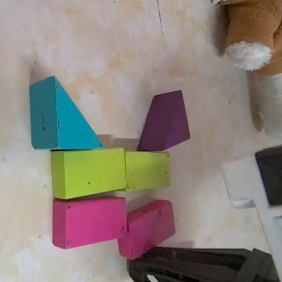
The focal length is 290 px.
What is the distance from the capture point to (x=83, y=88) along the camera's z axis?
0.731 feet

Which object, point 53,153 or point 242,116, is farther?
point 242,116

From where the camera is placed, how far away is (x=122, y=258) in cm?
24.8

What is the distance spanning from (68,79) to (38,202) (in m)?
0.086

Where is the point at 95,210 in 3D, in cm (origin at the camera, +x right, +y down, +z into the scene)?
(-3.3, 4.6, 20.6)

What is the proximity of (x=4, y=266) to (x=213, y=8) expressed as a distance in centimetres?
36.7

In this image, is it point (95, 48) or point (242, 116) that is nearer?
point (95, 48)

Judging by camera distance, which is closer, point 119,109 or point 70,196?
point 70,196

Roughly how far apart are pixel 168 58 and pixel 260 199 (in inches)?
6.70

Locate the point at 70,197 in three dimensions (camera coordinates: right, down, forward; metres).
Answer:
(-0.047, 0.035, 0.189)

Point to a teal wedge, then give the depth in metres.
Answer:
[55, 118], 0.167 metres

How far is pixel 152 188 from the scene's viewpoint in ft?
0.851

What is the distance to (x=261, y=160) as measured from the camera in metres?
0.194

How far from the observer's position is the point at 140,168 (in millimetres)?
248

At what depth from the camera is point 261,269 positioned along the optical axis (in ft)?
0.744

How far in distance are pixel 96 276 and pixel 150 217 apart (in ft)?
0.205

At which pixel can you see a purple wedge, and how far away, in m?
(166, 123), 0.267 m

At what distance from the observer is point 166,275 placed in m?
0.228

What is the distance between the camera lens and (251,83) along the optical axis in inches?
19.09
